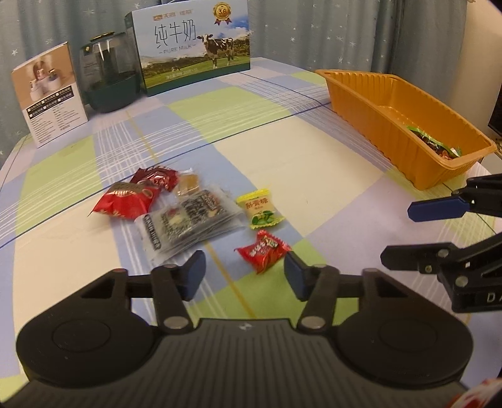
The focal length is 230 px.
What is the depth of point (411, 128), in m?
0.25
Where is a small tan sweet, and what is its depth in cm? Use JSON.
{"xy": [188, 184], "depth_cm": 22.7}
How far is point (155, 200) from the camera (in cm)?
21.8
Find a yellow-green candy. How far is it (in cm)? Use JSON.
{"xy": [259, 211], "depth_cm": 19.9}
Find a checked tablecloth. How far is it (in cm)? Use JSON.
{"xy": [314, 176], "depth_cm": 24.5}
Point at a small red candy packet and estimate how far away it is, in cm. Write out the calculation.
Location: (263, 250)
Opposite edges: (256, 239), (275, 263)
Apparent span = √((275 - 256)² + (263 - 239)²) = 31 px
Actual span ≈ 2.3 cm
Distance = focal length · actual span / apparent span = 230 · 2.3 / 31 = 17.1 cm
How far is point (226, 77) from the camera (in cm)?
49.7
